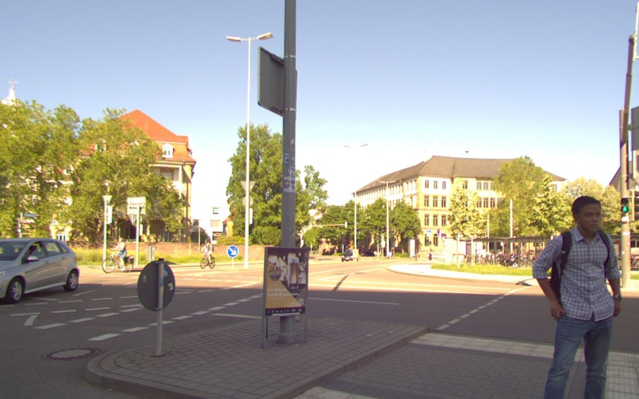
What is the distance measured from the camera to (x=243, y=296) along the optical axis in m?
13.4

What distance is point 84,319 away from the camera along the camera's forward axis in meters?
9.60

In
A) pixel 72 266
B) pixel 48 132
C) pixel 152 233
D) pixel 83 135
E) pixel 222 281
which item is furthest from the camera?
pixel 152 233

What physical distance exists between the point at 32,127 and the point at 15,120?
191 cm

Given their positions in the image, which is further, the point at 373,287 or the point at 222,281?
the point at 222,281

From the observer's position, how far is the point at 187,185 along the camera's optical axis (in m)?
79.6

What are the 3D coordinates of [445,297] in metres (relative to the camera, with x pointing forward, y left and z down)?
(12.60, -3.34, 2.54)

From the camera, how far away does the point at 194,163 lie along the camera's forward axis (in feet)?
261

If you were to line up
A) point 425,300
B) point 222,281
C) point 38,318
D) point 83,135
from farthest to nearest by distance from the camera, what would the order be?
point 83,135, point 222,281, point 425,300, point 38,318

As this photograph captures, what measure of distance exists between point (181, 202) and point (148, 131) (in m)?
17.9

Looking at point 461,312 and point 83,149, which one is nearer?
point 461,312

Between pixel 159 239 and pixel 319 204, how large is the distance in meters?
25.8

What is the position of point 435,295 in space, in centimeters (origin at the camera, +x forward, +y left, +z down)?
(1325, -324, 259)

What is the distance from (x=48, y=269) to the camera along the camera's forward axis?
13770 millimetres

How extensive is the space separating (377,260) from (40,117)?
4614cm

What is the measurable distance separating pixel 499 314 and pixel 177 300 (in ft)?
26.0

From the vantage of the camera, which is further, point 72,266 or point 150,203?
point 150,203

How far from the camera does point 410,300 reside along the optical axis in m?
12.1

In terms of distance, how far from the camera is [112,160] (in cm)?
6078

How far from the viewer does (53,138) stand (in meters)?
63.6

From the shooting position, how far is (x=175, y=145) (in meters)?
80.3

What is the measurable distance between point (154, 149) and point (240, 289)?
53639 mm

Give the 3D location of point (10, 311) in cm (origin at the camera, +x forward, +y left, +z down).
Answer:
(1108, 690, 244)
